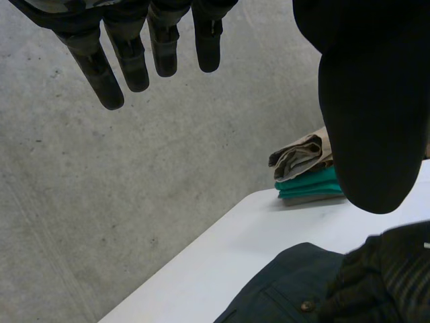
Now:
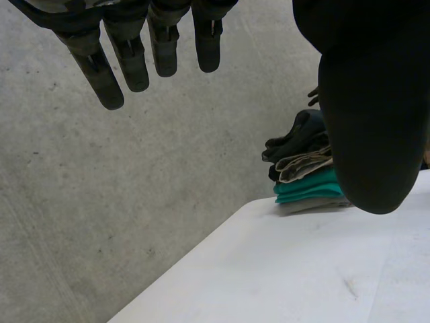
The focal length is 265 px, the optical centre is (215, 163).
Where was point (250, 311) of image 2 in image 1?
hidden
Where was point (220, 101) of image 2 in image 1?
[222, 92]
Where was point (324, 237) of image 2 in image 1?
[330, 224]
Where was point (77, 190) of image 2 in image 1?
[80, 178]
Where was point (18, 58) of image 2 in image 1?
[19, 44]
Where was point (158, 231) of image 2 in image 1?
[162, 220]
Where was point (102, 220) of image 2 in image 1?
[105, 209]
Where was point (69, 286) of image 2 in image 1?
[73, 274]
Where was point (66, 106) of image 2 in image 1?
[68, 94]
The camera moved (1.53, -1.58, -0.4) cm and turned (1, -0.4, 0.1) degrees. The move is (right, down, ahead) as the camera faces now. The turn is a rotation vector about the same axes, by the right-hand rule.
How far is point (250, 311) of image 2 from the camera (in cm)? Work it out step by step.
Same point in image 1: hidden, so can't triangulate
Depth by eye ~ 42.7 cm
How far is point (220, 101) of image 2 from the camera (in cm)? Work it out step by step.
Same point in image 1: (222, 92)
Lens distortion: small
Corrected for the turn = (222, 92) rotated by (-1, 0.4, -0.1) degrees = (224, 97)
Shift in x = 224 - 220 = 4 px, too small to triangulate
Depth by eye ~ 106.0 cm
